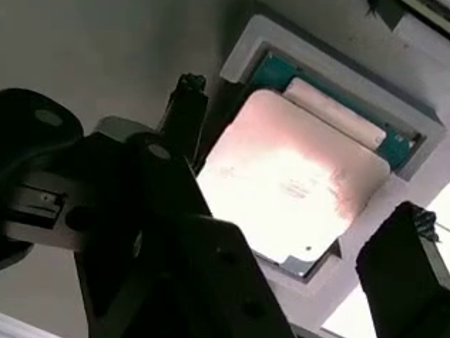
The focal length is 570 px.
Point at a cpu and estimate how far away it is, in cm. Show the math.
Pixel: (292, 177)
Edge pixels: (222, 134), (349, 226)
Span in the image = √((349 − 222)² + (226 − 134)²) = 157 px
Actual span ≈ 4.3 cm
Distance from the camera = focal length × actual span / span in the image = 570 × 4.3 / 157 = 15.6 cm
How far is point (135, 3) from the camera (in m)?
0.14
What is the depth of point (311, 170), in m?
0.15
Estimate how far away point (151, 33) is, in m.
0.14
